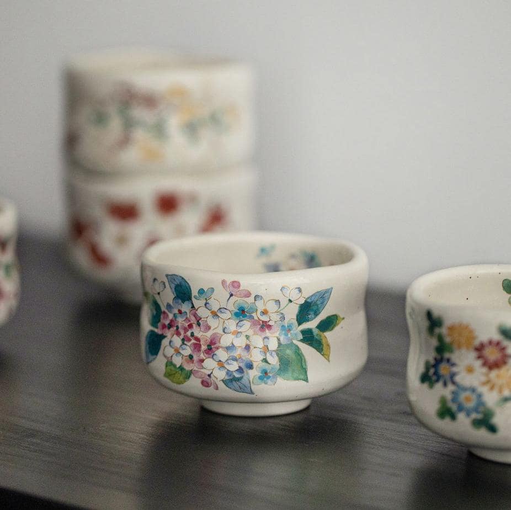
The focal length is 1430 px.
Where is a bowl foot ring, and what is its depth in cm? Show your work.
Location: (255, 407)
Edges: (203, 407), (309, 404)
Size in pixels = √((309 - 203)² + (407 - 404)²) = 106 px
Actual size ≈ 5.6 cm
Depth = focal length · actual size / size in pixels = 1430 · 5.6 / 106 = 75.5 cm
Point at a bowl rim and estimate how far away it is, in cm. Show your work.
Location: (261, 235)
Edges: (143, 253), (367, 258)
Size in pixels = √((367 - 143)² + (258 - 253)²) = 224 px
Actual size ≈ 12.0 cm
Depth = focal length · actual size / size in pixels = 1430 · 12.0 / 224 = 76.6 cm
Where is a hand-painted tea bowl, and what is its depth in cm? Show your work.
Location: (253, 319)
Edges: (140, 319), (364, 319)
Size in pixels = 364 - 140 = 224 px
Actual size ≈ 11.5 cm
Depth = focal length · actual size / size in pixels = 1430 · 11.5 / 224 = 73.4 cm
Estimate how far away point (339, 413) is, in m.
0.767
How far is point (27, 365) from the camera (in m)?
0.845
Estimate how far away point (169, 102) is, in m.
0.927
